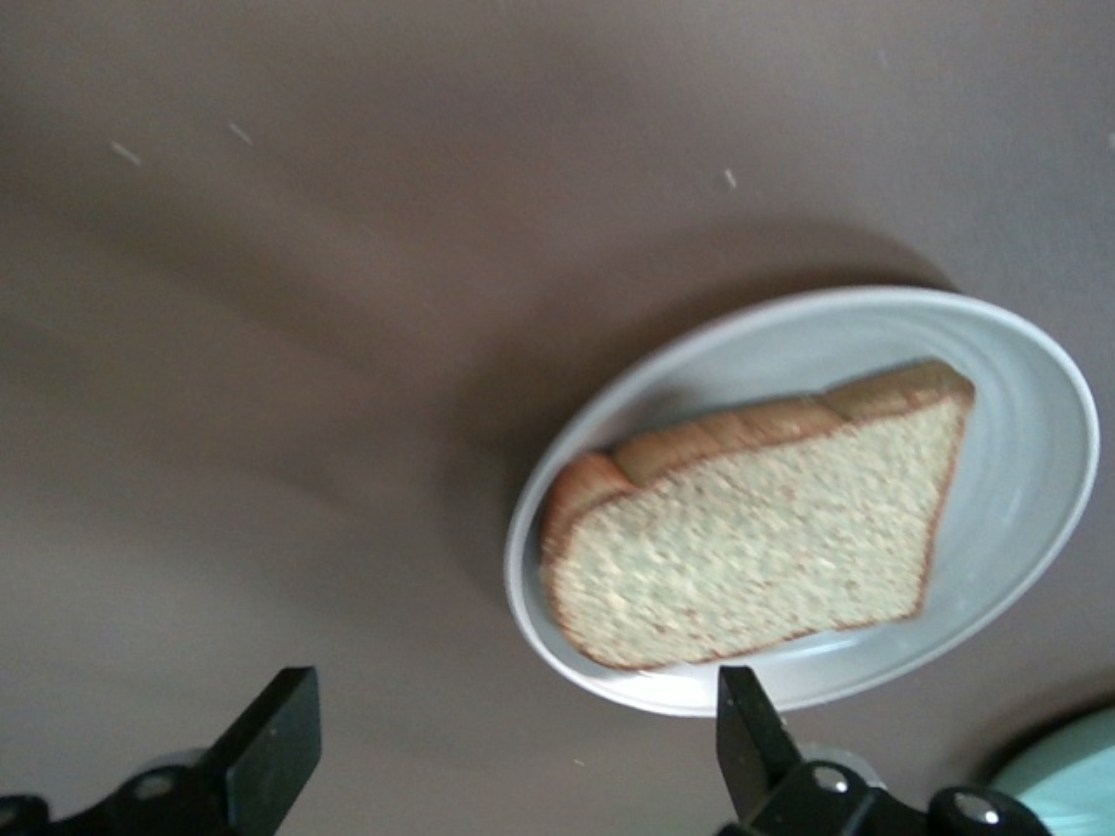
in this photo, which way does the plate at (x=1028, y=460) have to slide to end up at the bread slice: right or left?
Answer: left
Is the bread slice less wide than 20 cm? Answer yes or no.
Answer: yes
